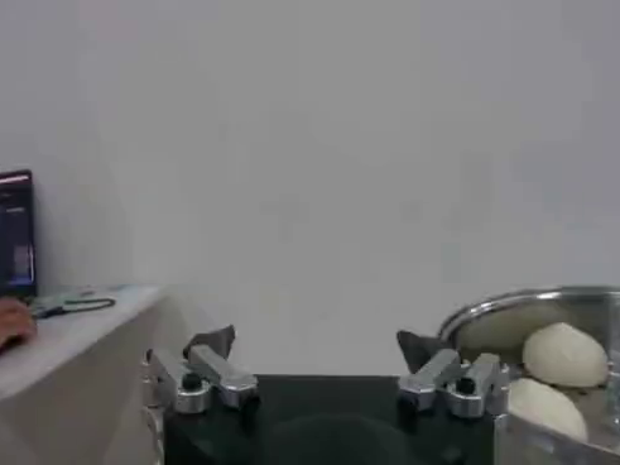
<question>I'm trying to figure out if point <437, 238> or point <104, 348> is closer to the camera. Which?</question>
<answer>point <437, 238></answer>
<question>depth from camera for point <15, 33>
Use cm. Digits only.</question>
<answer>75.9</answer>
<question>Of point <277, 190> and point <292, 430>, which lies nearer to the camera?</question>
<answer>point <292, 430></answer>
